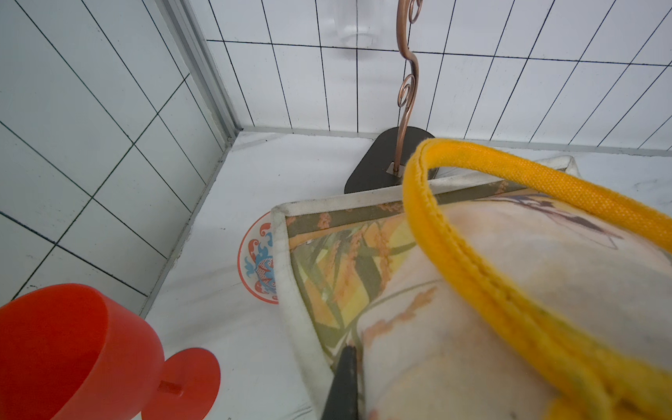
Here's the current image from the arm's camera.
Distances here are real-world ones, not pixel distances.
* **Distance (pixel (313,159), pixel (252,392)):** 316 mm.
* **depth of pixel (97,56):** 313 mm.
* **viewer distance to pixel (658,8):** 295 mm.
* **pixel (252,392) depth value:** 277 mm.
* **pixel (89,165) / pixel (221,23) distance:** 252 mm.
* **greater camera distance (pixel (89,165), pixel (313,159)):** Pixel (313,159).
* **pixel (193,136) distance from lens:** 460 mm.
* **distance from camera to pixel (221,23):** 408 mm.
